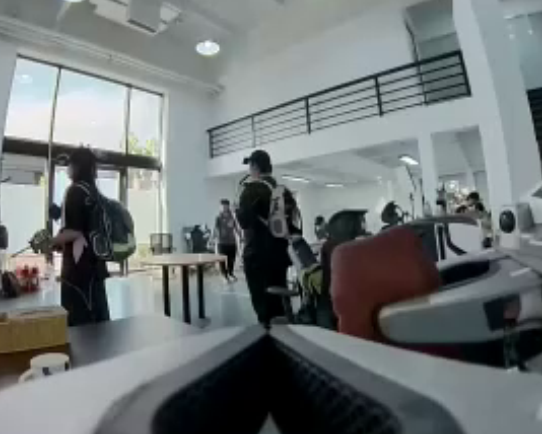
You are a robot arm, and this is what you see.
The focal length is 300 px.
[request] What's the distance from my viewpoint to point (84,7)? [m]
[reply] 4.765 metres
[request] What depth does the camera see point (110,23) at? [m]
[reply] 5.217 metres
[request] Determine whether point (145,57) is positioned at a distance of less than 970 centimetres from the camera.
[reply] yep
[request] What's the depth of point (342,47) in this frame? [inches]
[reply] 206.4 inches
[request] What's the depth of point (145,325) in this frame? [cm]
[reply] 109.9 centimetres
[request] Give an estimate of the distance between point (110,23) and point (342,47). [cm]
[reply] 492.7 centimetres
